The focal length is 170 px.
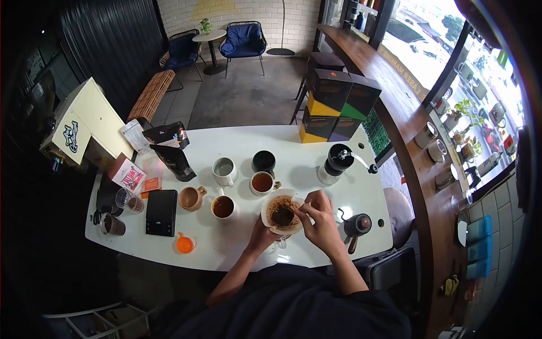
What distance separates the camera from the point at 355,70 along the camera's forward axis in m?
0.851

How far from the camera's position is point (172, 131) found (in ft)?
2.075

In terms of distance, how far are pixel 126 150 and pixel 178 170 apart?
1.144 ft

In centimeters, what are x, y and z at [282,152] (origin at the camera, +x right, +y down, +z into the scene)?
(7.2, -6.7, 70.8)

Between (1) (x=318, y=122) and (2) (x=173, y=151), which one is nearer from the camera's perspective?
(2) (x=173, y=151)

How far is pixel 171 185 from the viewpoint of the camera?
2.110ft

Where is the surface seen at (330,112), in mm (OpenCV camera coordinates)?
(233, -202, 569)

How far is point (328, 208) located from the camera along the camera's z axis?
0.343 m

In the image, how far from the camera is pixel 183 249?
0.507 metres

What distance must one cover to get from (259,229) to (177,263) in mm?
343

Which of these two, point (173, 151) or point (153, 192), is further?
point (153, 192)

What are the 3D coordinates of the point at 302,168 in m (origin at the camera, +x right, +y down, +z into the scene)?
(0.146, -0.001, 0.659)

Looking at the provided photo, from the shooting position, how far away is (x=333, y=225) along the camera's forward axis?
0.334 meters

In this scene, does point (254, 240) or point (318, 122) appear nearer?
point (254, 240)

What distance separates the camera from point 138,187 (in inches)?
24.31

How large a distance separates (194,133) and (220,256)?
54.0cm

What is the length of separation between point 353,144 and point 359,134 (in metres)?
0.059

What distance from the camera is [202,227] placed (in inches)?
22.50

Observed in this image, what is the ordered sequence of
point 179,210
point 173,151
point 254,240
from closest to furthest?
point 254,240
point 173,151
point 179,210

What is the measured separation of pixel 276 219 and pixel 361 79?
1.736 ft

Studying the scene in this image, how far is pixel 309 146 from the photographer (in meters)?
0.723

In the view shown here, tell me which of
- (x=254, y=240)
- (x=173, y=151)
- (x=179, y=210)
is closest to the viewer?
(x=254, y=240)

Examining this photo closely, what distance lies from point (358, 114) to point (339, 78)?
0.190m
